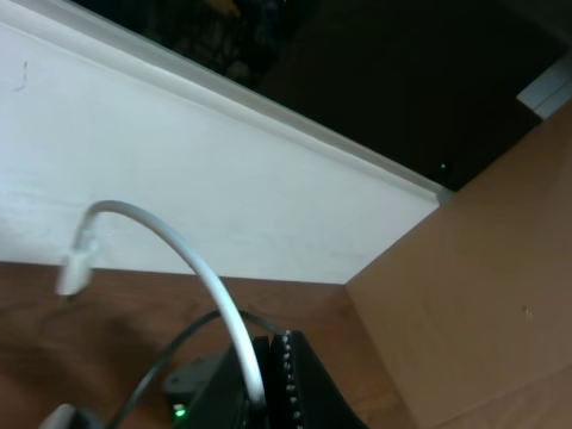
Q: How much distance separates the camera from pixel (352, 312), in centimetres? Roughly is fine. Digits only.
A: 108
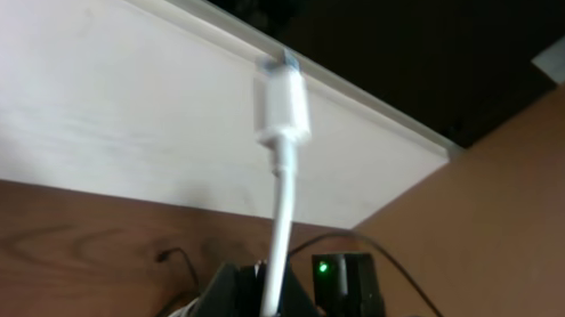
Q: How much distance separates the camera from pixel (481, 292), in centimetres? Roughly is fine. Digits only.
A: 88
